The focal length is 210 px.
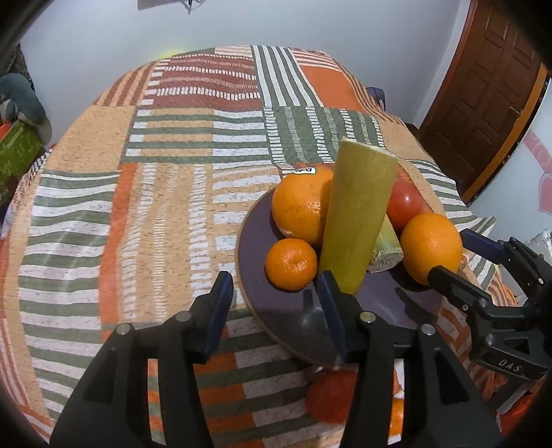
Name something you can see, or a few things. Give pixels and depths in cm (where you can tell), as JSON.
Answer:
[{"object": "small mandarin", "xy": [291, 264], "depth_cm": 14.0}, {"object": "brown door", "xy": [483, 103]}, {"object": "red tomato", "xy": [404, 203], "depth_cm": 17.0}, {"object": "dark purple plate", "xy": [293, 317], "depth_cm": 13.9}, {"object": "patterned tablecloth", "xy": [155, 207], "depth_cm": 19.3}]

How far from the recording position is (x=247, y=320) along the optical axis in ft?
0.466

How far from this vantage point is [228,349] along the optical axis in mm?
129

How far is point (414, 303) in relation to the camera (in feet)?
0.482

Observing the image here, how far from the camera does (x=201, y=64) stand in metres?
0.299

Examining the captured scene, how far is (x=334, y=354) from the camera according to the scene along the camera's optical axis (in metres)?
0.117

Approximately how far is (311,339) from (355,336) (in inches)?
2.81

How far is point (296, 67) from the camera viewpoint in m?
0.380

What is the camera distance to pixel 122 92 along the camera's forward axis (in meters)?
0.223

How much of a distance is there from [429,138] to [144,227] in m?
2.260

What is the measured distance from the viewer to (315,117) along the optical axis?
314mm

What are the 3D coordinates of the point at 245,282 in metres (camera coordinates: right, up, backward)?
(-0.023, -0.043, -0.146)

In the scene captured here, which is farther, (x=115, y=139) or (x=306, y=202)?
(x=115, y=139)

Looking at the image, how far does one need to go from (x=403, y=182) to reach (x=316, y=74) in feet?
1.157

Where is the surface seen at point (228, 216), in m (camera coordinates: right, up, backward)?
(-0.044, 0.006, -0.191)

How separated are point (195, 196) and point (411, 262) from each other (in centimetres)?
20.8

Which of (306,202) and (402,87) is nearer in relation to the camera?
(306,202)

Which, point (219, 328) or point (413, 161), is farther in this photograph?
point (413, 161)
